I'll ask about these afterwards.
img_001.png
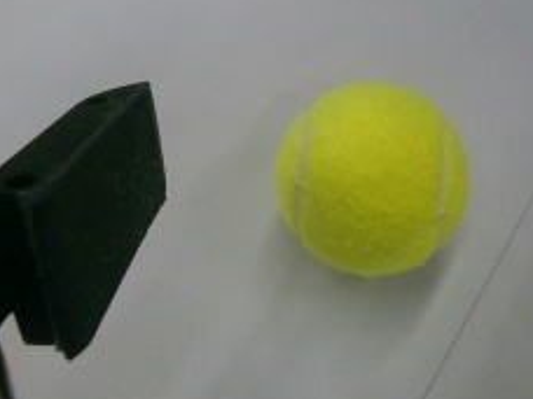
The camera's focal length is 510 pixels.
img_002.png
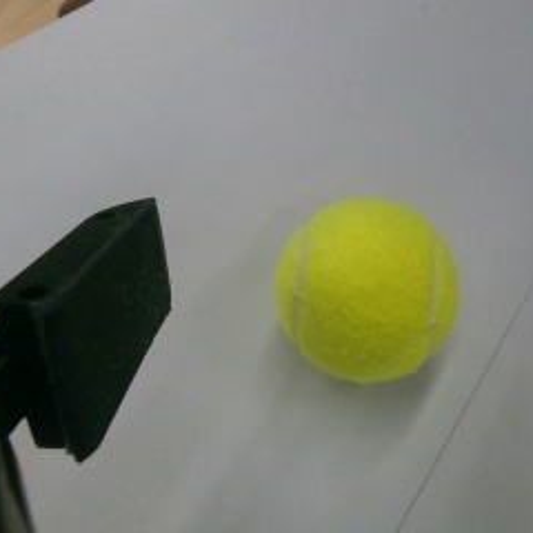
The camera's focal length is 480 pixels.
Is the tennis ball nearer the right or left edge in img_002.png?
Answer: right
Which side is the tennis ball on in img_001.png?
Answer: right
